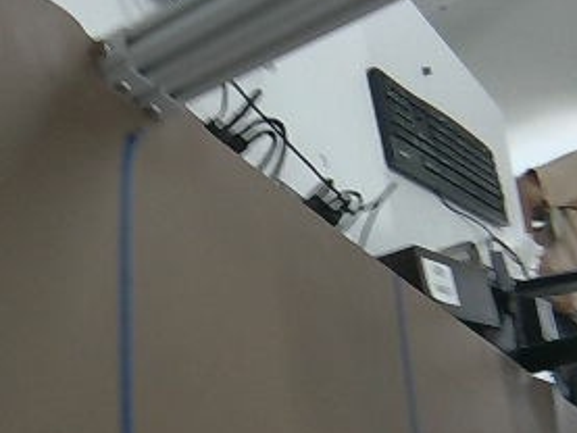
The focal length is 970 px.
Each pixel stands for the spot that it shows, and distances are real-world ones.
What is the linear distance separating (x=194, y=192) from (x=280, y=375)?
0.598 ft

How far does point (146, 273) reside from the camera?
672 millimetres

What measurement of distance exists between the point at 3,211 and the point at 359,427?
0.504 meters

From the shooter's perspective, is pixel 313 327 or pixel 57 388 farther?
pixel 313 327

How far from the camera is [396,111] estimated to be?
61.16 inches

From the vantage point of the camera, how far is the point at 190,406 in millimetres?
683

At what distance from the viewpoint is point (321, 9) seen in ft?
2.058

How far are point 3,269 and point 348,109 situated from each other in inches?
37.58

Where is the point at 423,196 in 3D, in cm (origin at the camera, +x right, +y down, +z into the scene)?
(21.1, -2.9, 158.5)

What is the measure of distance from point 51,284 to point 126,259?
3.40 inches

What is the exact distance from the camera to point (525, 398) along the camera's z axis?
128.2 centimetres

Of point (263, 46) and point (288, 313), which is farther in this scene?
point (288, 313)

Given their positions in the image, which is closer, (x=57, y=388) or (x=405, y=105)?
(x=57, y=388)

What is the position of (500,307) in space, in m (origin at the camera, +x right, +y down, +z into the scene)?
(0.279, 0.122, 1.333)

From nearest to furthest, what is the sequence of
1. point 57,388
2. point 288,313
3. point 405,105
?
point 57,388 → point 288,313 → point 405,105

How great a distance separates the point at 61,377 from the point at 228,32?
253 mm

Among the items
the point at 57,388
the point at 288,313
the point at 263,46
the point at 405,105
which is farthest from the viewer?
the point at 405,105

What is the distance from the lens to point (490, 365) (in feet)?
4.069

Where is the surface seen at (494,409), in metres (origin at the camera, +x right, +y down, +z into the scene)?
(0.249, 0.235, 1.209)

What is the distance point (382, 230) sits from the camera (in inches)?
53.76

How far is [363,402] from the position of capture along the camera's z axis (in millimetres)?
959

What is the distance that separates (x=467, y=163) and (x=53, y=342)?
1340 millimetres

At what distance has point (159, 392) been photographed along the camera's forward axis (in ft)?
2.137
